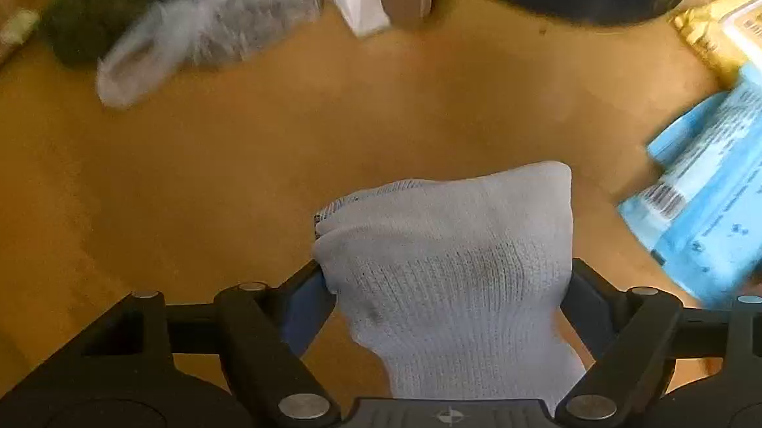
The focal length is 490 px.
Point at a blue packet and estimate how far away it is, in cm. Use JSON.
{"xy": [747, 165], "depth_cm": 21.4}
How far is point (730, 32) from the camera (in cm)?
27.5
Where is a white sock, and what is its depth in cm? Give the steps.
Pixel: (446, 277)
Opposite edges: (337, 300), (567, 285)
Apparent size = √((567 - 337)² + (300 - 285)²) = 230 px
Real size ≈ 5.7 cm
Distance from the camera = focal length · real size / apparent size = 490 · 5.7 / 230 = 12.1 cm
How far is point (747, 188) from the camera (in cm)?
21.0
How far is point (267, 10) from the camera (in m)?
0.320
